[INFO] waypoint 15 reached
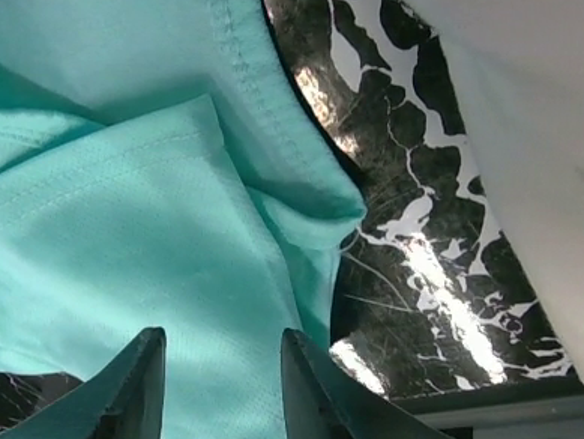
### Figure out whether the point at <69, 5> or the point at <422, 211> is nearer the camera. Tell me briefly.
That would be the point at <69, 5>.

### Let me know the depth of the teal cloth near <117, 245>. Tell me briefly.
Around 6.9in.

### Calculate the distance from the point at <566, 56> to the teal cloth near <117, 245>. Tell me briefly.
The distance is about 5.1in.

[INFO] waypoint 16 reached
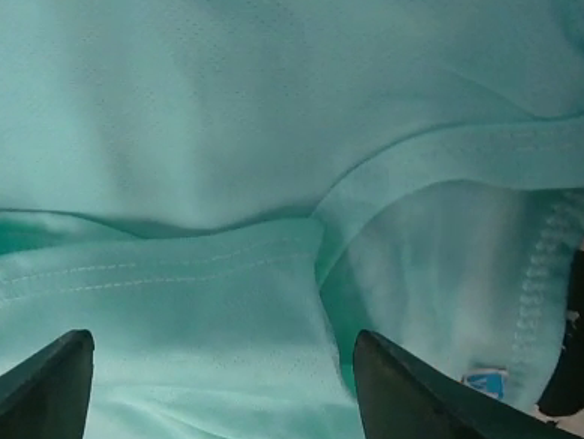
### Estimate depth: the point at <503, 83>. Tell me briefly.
I'd estimate 5.3in.

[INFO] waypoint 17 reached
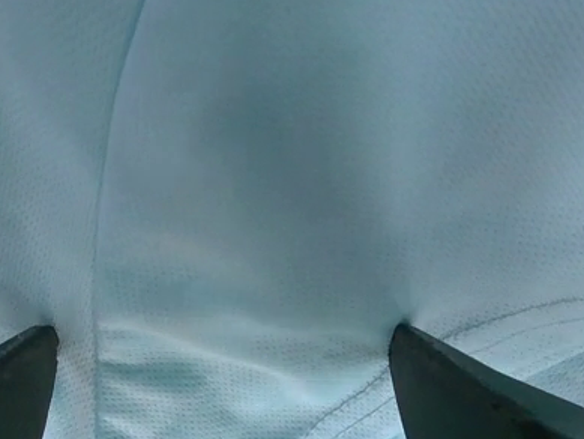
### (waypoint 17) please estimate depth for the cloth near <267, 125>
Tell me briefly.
Somewhere near 4.6in.

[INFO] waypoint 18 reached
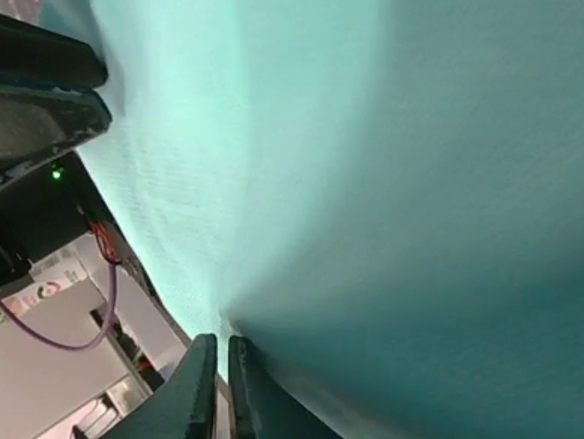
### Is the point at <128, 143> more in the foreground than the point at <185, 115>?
no

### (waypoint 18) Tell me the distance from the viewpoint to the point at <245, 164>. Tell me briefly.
5.0in.

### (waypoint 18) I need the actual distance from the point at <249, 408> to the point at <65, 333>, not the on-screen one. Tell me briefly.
Somewhere around 98.5in.

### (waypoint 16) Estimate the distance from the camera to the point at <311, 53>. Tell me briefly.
The depth is 5.6in.

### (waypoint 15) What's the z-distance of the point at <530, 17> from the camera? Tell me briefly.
The point at <530, 17> sits about 3.4in away.

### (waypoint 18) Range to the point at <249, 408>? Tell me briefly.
That's 3.6in.

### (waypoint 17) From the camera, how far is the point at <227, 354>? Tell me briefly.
Close to 5.4in.

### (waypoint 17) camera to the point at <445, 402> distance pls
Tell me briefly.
Looks like 4.5in.

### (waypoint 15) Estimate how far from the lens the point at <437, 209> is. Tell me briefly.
About 6.9in.

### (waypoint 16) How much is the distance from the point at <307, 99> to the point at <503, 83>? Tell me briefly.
Estimated: 1.8in.

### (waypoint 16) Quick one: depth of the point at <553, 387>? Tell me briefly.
The point at <553, 387> sits about 7.8in away.

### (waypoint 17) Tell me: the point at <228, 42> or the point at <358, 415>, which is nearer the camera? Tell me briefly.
The point at <228, 42>.

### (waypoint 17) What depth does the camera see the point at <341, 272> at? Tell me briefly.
Its depth is about 5.2in.

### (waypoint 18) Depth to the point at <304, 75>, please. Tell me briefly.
It's 4.0in away.

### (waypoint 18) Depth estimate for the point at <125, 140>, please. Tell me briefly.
The camera is 6.5in from the point at <125, 140>.

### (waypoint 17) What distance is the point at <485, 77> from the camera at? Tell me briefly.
Depth: 4.6in.

